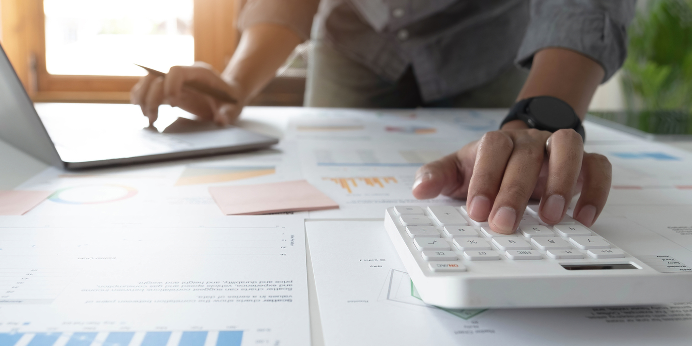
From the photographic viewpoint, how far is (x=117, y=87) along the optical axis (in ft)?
9.38

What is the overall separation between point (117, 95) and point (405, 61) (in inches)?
87.4

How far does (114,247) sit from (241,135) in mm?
372

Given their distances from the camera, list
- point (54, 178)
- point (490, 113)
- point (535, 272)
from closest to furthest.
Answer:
point (535, 272)
point (54, 178)
point (490, 113)

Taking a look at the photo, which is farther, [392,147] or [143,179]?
[392,147]

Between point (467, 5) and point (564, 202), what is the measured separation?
759 millimetres

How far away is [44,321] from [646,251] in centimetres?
37

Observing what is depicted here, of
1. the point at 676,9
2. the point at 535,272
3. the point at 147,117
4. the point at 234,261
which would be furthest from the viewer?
the point at 676,9

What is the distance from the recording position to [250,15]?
3.51 ft

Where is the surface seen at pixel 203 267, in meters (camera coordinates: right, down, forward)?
(-0.09, 0.06, 0.32)

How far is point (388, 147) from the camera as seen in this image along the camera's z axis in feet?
2.32

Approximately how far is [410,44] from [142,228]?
0.80m

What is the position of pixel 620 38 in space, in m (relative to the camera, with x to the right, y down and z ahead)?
(0.32, -0.16, 0.64)

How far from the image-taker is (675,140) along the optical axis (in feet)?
2.62

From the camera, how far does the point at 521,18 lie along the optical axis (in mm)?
1067

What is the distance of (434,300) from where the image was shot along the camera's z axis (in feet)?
0.87

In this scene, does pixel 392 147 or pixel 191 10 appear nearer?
pixel 392 147

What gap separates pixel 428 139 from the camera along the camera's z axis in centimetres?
76

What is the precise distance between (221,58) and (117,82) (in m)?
0.59

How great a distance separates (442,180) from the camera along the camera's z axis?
456 mm

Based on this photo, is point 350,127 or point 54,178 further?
point 350,127

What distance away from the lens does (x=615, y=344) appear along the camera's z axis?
0.83 feet

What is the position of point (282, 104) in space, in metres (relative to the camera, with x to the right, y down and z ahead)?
(-0.34, -0.36, 2.77)
